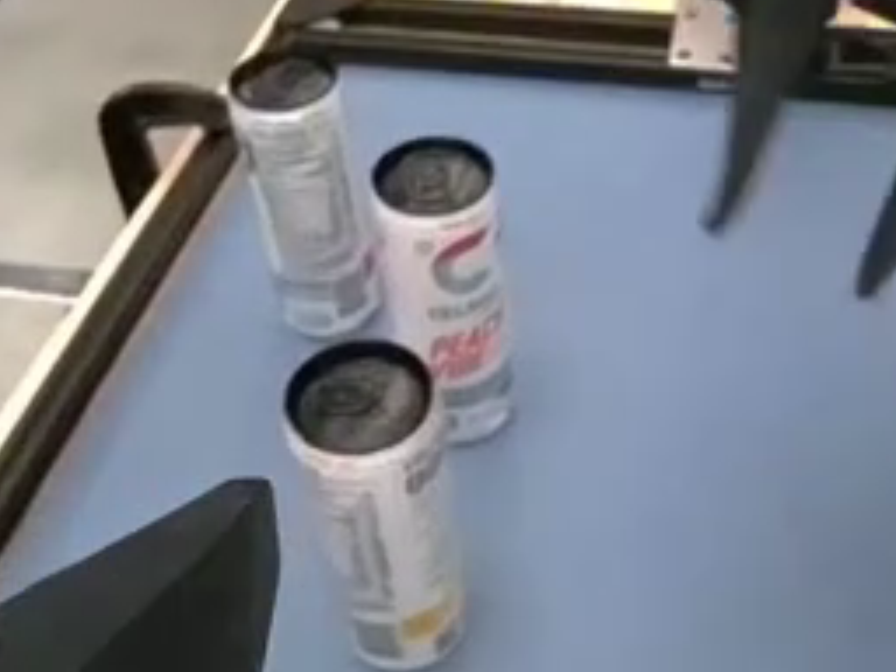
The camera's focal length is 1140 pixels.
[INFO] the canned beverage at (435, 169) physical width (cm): 5.6
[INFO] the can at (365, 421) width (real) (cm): 4.9
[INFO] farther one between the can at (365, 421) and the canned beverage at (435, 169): canned beverage
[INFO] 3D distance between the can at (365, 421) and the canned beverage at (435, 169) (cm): 14.5
